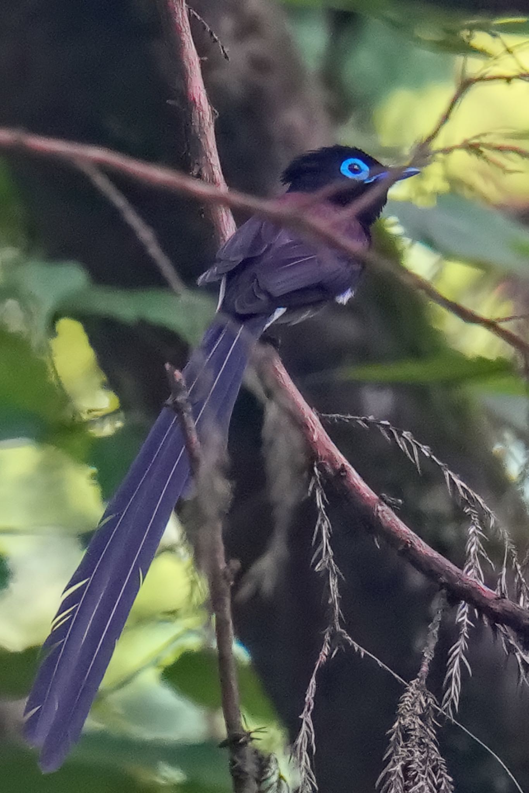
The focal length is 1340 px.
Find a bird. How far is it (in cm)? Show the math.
Location: (214, 383)
Edges: (28, 740), (352, 150)
Size in the image = √((352 - 28)² + (740 - 150)²) = 673 px
Actual size ≈ 29.4 cm
Distance = focal length × actual size / size in the image = 1340 × 29.4 / 673 = 58.5 cm
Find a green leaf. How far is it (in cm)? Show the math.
Location: (429, 369)
Edges: (335, 373), (512, 366)
Size in the image = √((512 - 335)² + (373 - 366)²) = 177 px
Actual size ≈ 6.8 cm
Distance = focal length × actual size / size in the image = 1340 × 6.8 / 177 = 51.5 cm
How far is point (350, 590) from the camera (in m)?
0.679
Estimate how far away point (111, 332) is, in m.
0.701
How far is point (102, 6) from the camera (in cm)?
71.1
